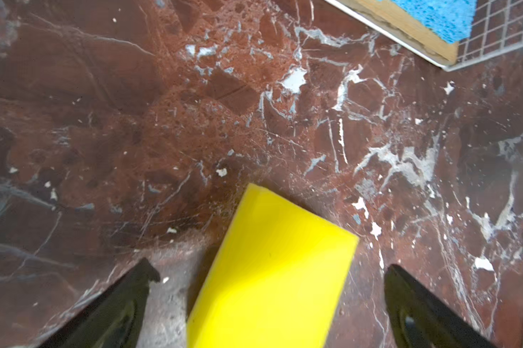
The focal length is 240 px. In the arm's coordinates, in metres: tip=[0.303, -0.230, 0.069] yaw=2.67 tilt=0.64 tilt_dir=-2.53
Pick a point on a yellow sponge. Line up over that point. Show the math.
Yellow sponge: at (264, 309)
Where the gripper would land: (244, 253)
Error right in the image ≈ 0.010 m
Error up in the image ≈ -0.025 m
Image right, in the arm's axes = (cos(yaw), sin(yaw)) = (cos(2.67), sin(2.67)) = (-0.891, 0.454)
Image up, in the arm's axes = (-sin(yaw), cos(yaw)) = (-0.454, -0.891)
Move = error right × image right + error up × image up = 0.010 × (-0.891, 0.454) + (-0.025) × (-0.454, -0.891) = (0.002, 0.027) m
New position = tip + move = (0.303, -0.230) + (0.002, 0.027) = (0.305, -0.203) m
Distance to move = √(0.002² + 0.027²) = 0.027 m
Lined up to begin with (within 0.02 m)? 0.027 ≥ 0.02, so no
